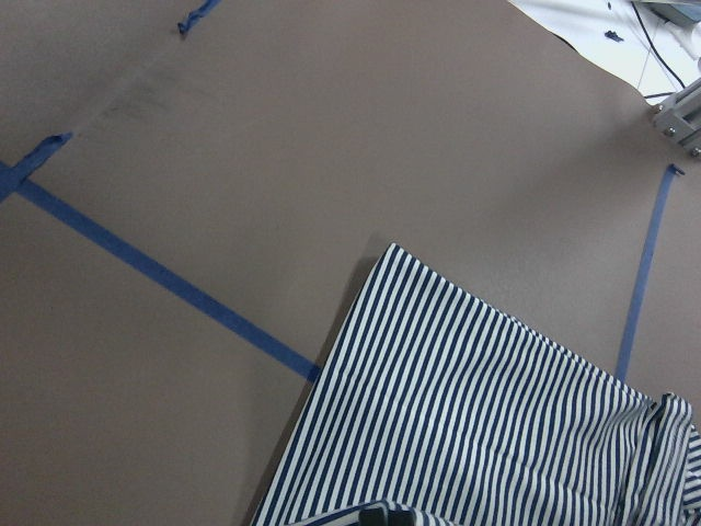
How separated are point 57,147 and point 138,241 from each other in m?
0.075

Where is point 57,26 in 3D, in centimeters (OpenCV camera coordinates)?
(-18.9, -15.4, 32.6)

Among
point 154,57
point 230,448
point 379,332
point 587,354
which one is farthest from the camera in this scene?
point 587,354

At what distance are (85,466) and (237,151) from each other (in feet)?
0.660

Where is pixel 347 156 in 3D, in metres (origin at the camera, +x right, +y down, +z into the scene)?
(-0.002, -0.078, 0.362)

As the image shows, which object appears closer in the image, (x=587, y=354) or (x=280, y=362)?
(x=280, y=362)

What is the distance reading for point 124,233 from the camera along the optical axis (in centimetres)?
29.3

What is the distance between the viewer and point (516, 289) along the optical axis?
36.6cm

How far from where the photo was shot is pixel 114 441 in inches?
10.01

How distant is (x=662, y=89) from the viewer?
2.313 ft

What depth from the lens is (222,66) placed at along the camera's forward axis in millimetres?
355

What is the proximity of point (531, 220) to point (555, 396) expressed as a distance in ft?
0.437

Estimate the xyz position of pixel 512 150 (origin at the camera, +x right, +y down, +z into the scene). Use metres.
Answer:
(0.132, -0.094, 0.417)

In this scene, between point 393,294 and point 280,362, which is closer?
point 280,362

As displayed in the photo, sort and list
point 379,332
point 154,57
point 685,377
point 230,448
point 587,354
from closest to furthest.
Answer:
point 230,448 < point 379,332 < point 154,57 < point 587,354 < point 685,377

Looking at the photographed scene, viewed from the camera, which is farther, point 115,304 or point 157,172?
point 157,172

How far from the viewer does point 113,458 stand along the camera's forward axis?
0.251 m

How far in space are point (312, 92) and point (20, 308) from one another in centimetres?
23.4

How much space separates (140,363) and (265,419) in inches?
2.88

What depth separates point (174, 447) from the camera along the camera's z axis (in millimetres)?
262

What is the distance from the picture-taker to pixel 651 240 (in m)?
0.431

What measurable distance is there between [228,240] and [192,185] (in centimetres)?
4.2

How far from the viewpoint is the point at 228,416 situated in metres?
0.275
